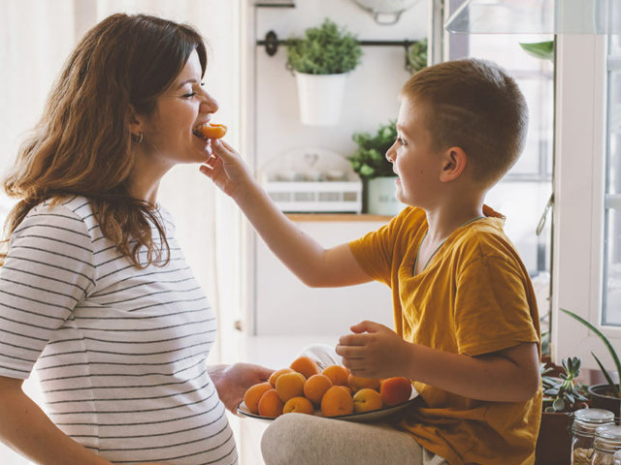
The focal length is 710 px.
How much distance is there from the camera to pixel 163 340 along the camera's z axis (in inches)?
41.6

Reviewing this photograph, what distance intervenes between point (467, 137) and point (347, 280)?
403 millimetres

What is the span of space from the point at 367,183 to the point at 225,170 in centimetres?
114

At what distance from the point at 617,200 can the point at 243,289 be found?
4.55 ft

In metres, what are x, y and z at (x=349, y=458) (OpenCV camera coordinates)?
(0.05, 0.32, 0.98)

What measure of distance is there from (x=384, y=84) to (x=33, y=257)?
1796 millimetres

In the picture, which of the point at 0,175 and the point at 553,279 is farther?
the point at 0,175

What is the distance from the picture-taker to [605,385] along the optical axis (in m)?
1.41

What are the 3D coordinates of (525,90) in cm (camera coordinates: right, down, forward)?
(69, -46, 234)

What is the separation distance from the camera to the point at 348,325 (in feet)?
8.22

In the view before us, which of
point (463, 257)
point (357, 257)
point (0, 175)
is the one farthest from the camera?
point (0, 175)

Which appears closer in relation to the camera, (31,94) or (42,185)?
(42,185)

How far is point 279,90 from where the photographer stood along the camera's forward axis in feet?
8.13

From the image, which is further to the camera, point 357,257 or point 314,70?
point 314,70

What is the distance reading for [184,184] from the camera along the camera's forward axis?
2424 mm

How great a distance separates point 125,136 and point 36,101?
1.35 metres

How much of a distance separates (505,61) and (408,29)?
1.54 feet

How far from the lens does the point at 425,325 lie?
3.50 ft

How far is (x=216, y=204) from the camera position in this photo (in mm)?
2488

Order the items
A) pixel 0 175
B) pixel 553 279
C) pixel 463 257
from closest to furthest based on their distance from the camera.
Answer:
pixel 463 257, pixel 553 279, pixel 0 175

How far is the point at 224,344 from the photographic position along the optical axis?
247cm

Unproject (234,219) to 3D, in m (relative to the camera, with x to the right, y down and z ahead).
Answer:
(-0.28, -0.05, 2.56)

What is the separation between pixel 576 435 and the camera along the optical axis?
3.78 feet
